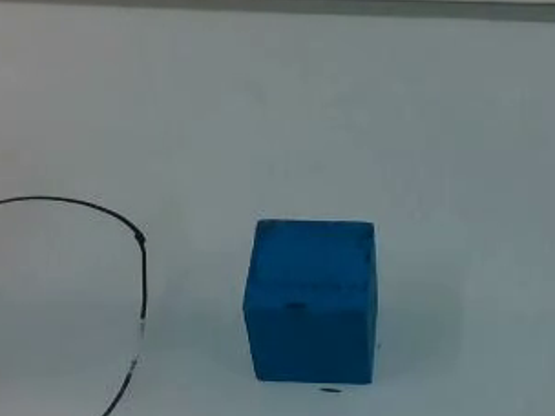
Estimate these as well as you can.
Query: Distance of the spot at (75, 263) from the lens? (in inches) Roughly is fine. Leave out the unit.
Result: 21
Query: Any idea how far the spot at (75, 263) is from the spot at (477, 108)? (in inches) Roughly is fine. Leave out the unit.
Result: 8
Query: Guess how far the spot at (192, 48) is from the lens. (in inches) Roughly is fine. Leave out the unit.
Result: 25
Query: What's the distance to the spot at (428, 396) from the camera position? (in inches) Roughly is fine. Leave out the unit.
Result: 18
